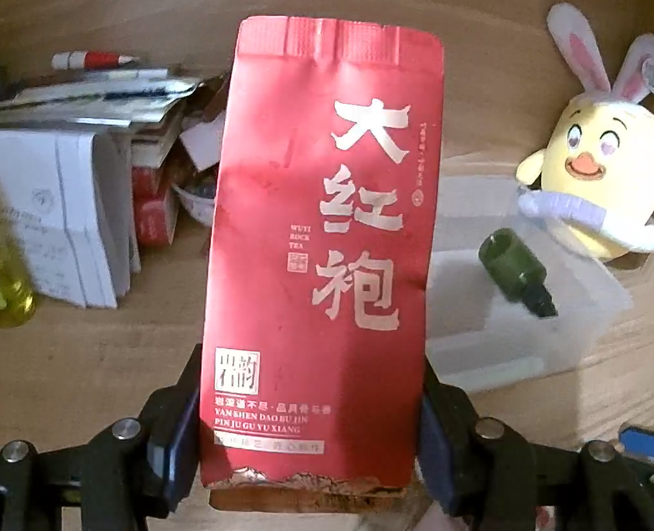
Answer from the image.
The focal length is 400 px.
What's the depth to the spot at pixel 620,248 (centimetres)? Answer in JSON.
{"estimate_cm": 31.9}

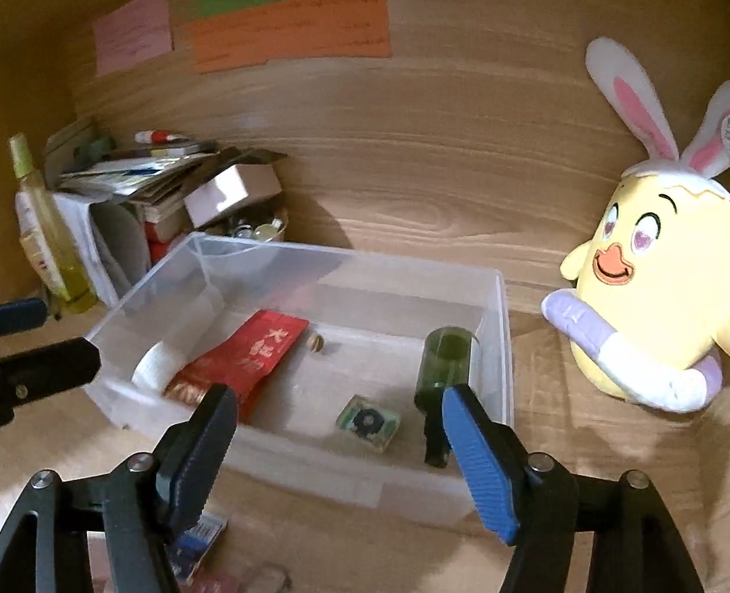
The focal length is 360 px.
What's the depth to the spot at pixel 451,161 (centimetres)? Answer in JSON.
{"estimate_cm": 30.2}

